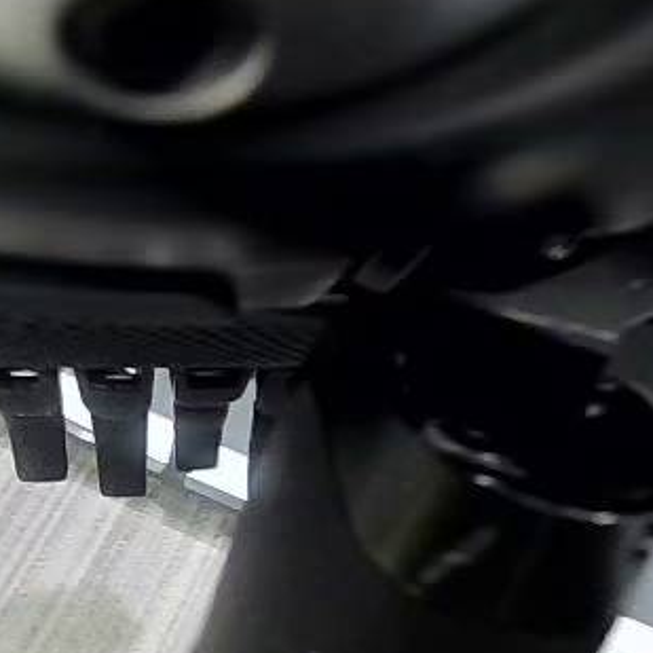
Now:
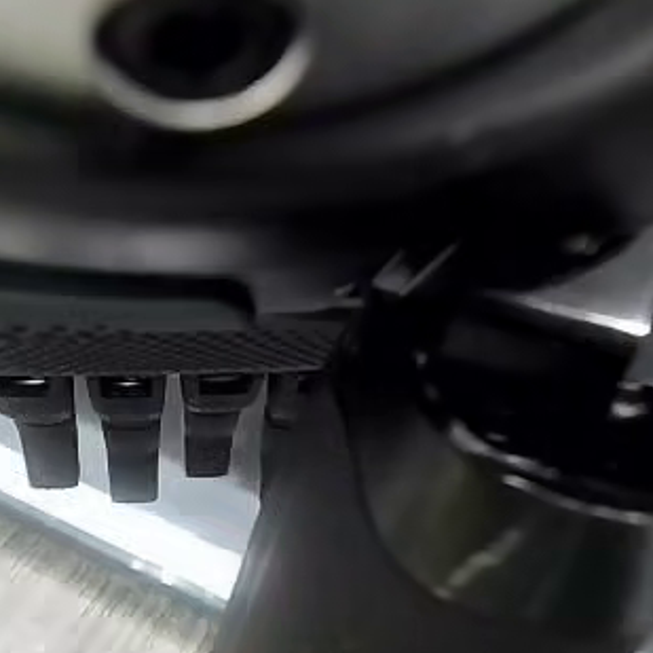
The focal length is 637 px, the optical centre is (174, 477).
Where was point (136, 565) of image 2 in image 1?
hidden
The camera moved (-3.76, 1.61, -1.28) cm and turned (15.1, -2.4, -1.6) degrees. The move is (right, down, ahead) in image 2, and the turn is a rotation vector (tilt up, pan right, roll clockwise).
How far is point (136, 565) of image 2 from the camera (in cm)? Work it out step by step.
Match in image 1: hidden, so can't triangulate
Estimated depth: about 50.0 cm
